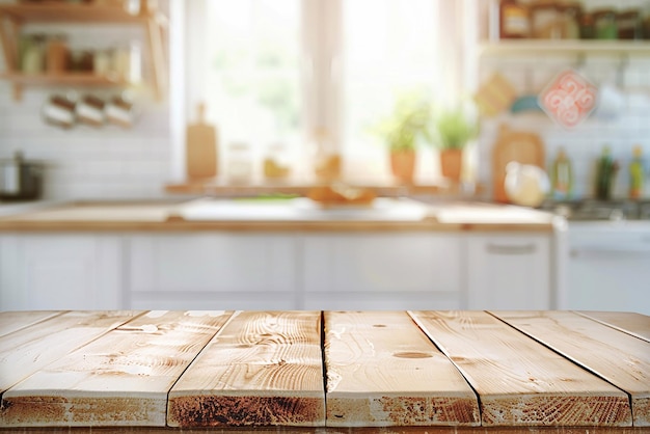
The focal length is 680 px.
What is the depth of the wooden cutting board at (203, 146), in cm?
330.7
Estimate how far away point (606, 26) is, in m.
3.174
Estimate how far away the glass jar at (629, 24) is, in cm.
318.9
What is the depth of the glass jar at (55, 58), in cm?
297.7
